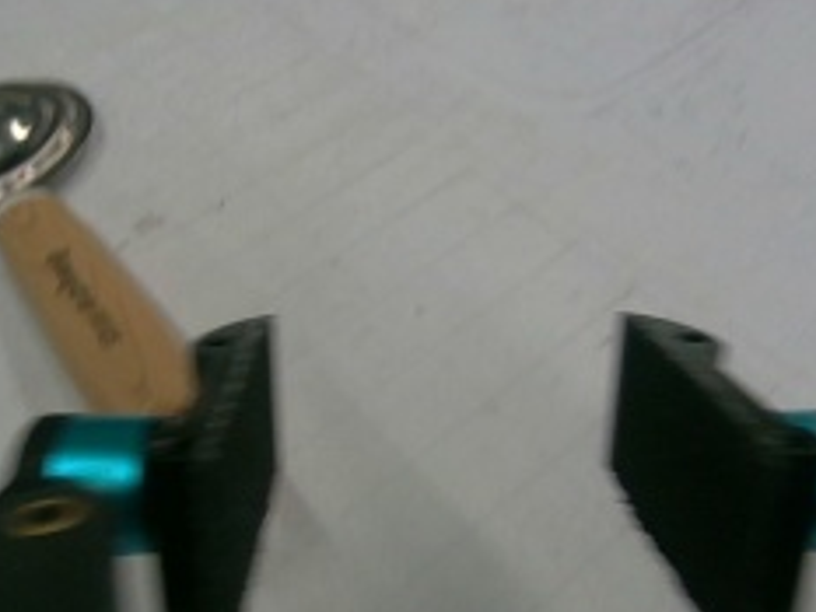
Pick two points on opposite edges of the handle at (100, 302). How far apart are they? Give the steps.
True size ≈ 2.3 cm
Opposite edges: (49, 337), (133, 281)
Size in pixels = √((133 - 49)² + (337 - 281)²) = 101 px
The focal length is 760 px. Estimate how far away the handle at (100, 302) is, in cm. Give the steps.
Depth = focal length × true size / size in pixels = 760 × 2.3 / 101 = 17.3 cm
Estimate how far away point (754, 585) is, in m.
0.072
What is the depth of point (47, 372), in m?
0.191
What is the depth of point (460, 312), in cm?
18.9
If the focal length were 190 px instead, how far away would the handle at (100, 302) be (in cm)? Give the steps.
Depth = focal length × true size / size in pixels = 190 × 2.3 / 101 = 4.3 cm
